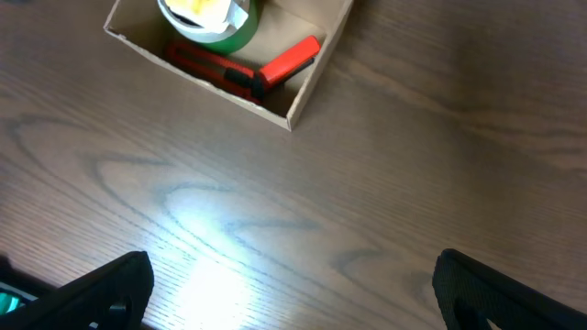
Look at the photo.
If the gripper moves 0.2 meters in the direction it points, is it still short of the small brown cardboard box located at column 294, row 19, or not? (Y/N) Y
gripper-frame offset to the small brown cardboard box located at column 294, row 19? right 0.003 meters / up 0.081 meters / forward 0.331 meters
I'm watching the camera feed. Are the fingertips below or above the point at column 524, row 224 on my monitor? below
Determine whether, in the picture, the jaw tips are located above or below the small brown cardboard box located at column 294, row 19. below
